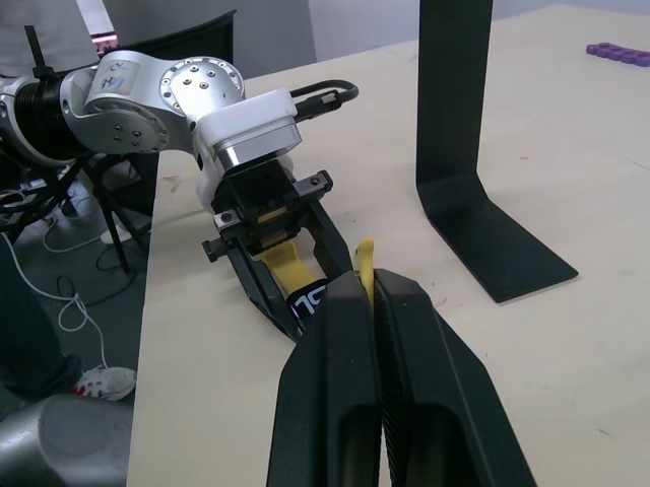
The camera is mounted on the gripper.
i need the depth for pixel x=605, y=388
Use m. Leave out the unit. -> 0.179
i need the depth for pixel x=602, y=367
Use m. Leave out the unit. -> 0.187
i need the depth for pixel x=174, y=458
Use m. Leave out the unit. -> 0.184
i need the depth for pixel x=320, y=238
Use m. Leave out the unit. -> 0.243
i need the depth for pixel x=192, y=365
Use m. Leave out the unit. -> 0.223
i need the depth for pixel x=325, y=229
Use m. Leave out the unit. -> 0.245
